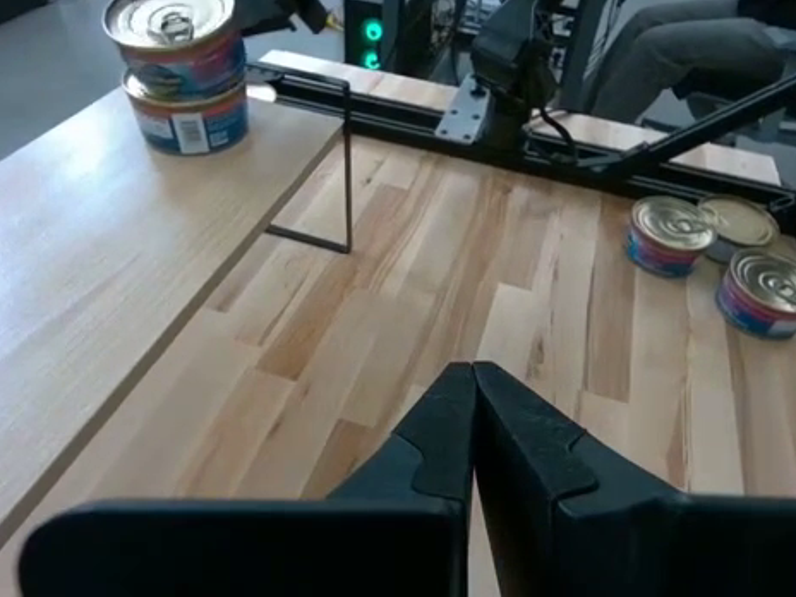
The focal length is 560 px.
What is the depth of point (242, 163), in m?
0.41
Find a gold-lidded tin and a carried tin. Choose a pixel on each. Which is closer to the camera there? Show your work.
Gold-lidded tin: at (743, 225), depth ≈ 59.4 cm
Carried tin: at (172, 28), depth ≈ 35.0 cm
Comparison: 35.0 < 59.4
Closer to the camera: carried tin
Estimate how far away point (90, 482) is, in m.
0.38
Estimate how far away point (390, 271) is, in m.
0.55
